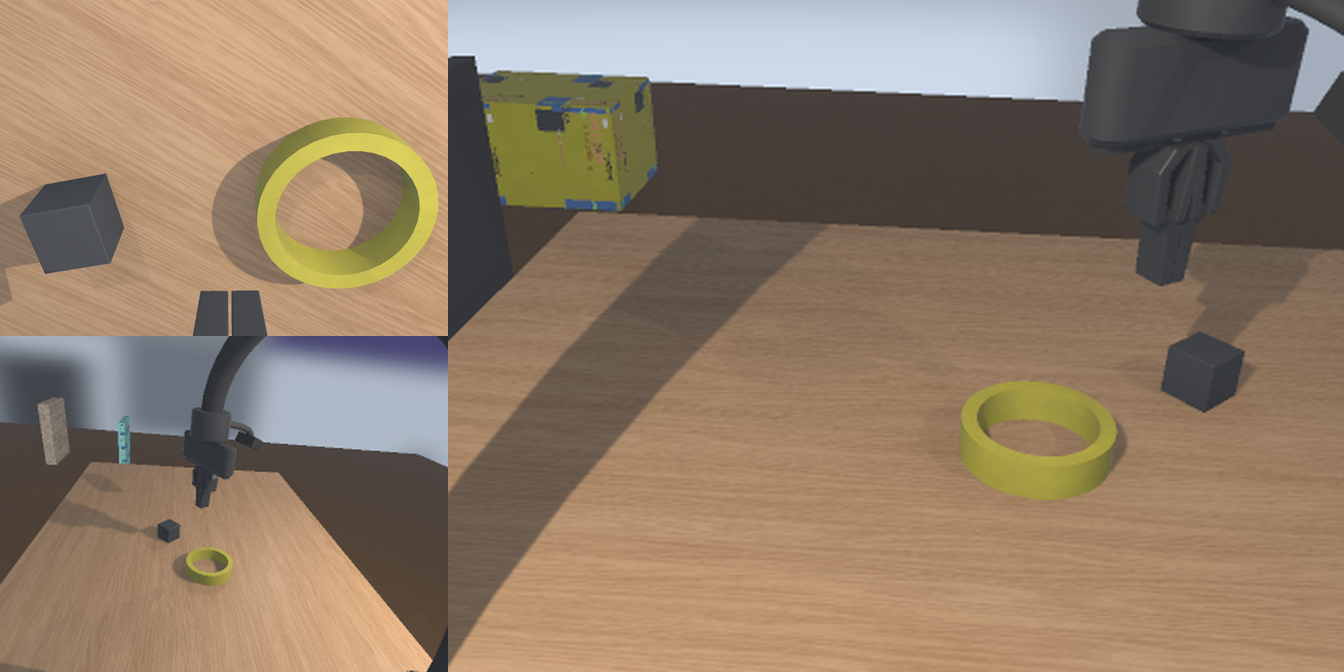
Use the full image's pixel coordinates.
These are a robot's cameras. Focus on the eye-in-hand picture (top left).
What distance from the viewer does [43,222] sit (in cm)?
22.7

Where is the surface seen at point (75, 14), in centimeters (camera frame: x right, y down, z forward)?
(-7.2, -7.5, 22.0)

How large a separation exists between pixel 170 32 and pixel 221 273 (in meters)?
0.149

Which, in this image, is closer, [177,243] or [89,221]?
[89,221]

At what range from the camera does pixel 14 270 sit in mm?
284

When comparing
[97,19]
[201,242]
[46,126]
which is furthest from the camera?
[201,242]

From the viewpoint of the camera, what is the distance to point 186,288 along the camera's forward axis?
289 mm

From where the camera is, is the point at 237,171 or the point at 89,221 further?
the point at 237,171

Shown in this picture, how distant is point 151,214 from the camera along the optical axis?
0.874ft

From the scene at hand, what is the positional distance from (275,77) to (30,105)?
0.427ft

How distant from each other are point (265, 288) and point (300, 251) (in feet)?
0.134

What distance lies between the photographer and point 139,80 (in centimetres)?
23.3

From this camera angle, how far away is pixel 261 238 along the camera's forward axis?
0.802 ft

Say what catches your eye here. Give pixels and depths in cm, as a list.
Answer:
- block [74, 224]: 22.7 cm

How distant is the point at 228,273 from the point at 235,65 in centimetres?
13.1

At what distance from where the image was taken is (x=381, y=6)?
21.7cm

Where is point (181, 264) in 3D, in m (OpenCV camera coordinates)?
(-0.027, 0.060, 0.281)

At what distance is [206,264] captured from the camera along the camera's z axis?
0.923 feet
